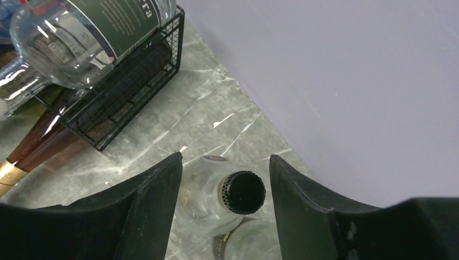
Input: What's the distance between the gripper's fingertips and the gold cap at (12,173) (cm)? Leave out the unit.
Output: 30.3
